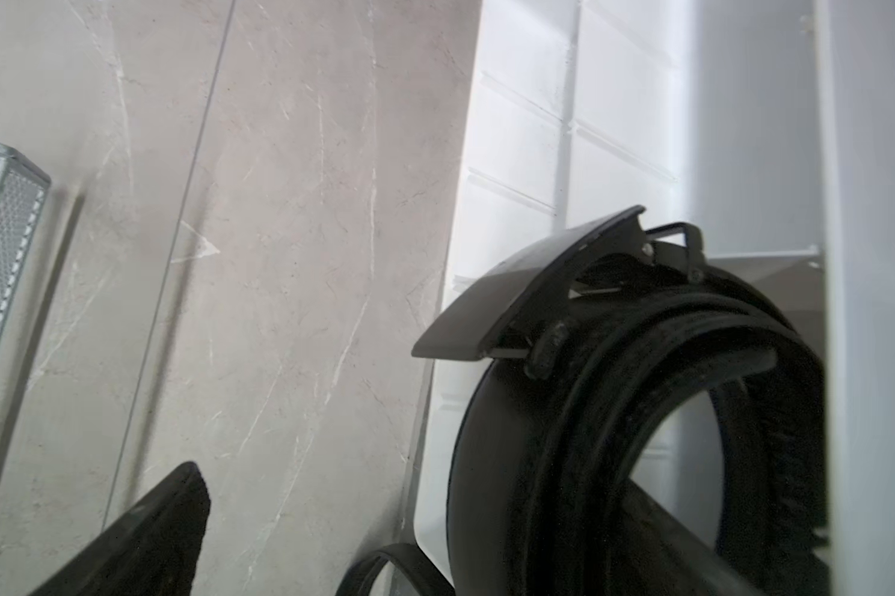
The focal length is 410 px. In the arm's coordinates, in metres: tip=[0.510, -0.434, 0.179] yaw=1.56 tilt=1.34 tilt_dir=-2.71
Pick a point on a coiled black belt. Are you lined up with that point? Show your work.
Coiled black belt: pixel (563, 446)
Going straight down, the gripper lands at: (446, 497)
Offset right in the image ≈ 0.036 m
Offset up in the image ≈ 0.005 m
Image right, in the arm's axes = (cos(yaw), sin(yaw)) = (cos(1.56), sin(1.56)) = (0.011, 1.000)
Image up, in the arm's axes = (-sin(yaw), cos(yaw)) = (-1.000, 0.011)
Move = offset right × image right + offset up × image up = 0.036 × (0.011, 1.000) + 0.005 × (-1.000, 0.011) = (-0.005, 0.036) m
Goal = tip + move = (0.510, -0.434) + (-0.005, 0.036) = (0.505, -0.398) m
Length of the move = √((-0.005)² + 0.036²) = 0.036 m
Lined up (within 0.02 m)? 0.036 ≥ 0.02, so no
